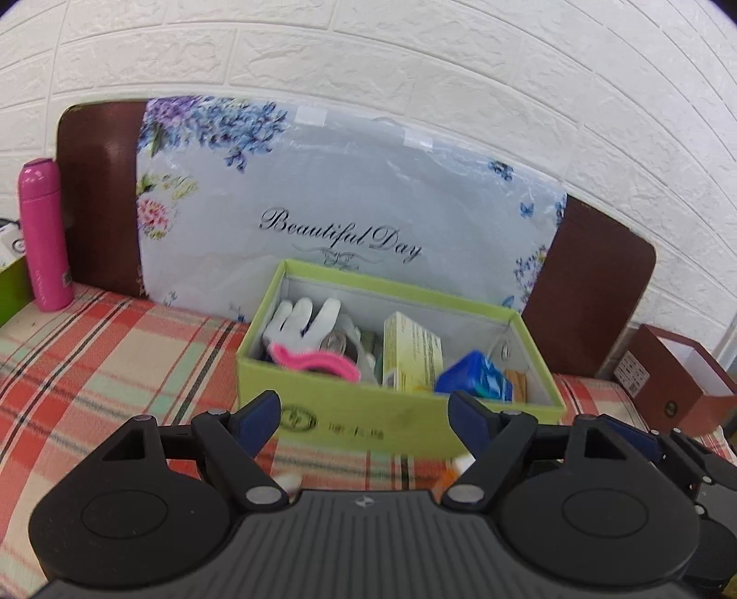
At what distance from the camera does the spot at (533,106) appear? 29.5 cm
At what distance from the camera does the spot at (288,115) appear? 28.7 cm
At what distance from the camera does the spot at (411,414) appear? 25.0 cm
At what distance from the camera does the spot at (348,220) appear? 34.3 cm
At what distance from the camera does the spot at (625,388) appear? 44.5 cm
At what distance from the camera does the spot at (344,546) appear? 4.6 cm
